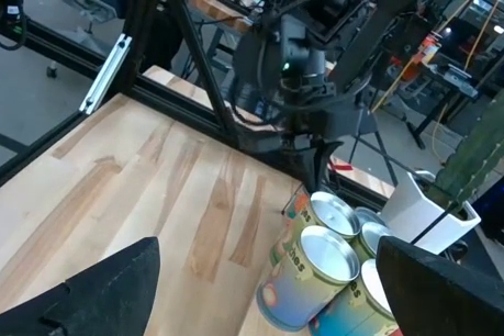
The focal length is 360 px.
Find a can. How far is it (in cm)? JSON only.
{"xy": [317, 267], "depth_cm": 33.0}
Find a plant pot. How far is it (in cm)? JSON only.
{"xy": [411, 212], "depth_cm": 59.1}
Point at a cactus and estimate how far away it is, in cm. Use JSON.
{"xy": [503, 125], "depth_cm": 50.4}
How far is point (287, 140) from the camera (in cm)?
43.0
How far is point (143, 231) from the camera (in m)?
0.448
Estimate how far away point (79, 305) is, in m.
0.065
